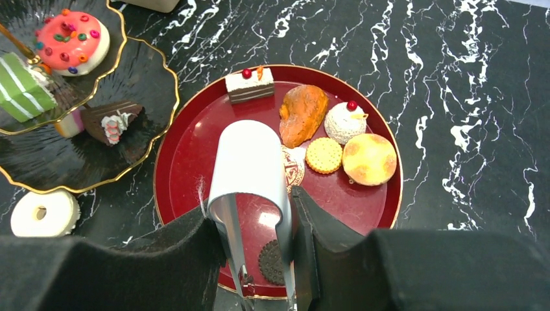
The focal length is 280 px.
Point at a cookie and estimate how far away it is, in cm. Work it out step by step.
Location: (323, 151)
Edge pixels: (323, 137), (323, 173)
Size in the image = 173 - 137 = 36 px
Real size ~ 4.8 cm
Distance = focal length * real size / size in the image = 280 * 4.8 / 36 = 37.3 cm
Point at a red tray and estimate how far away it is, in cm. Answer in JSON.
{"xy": [363, 205], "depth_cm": 34.6}
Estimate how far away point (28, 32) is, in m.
0.299
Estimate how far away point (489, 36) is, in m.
0.446
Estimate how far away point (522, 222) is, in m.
0.334
